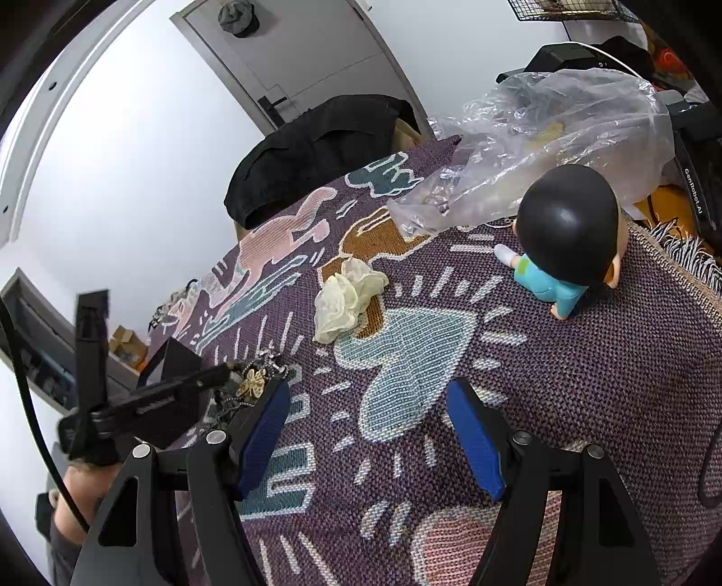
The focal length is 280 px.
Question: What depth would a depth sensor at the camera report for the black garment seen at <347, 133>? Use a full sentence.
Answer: The depth of the black garment seen at <347, 133> is 50.7 centimeters.

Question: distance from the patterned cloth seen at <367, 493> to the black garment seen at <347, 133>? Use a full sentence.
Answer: Going straight from the patterned cloth seen at <367, 493> to the black garment seen at <347, 133> covers 61.2 centimeters.

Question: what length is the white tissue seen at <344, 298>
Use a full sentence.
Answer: The longest visible dimension of the white tissue seen at <344, 298> is 8.3 centimeters.

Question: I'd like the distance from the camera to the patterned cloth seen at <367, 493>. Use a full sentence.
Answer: The distance between the lens and the patterned cloth seen at <367, 493> is 13.8 centimeters.

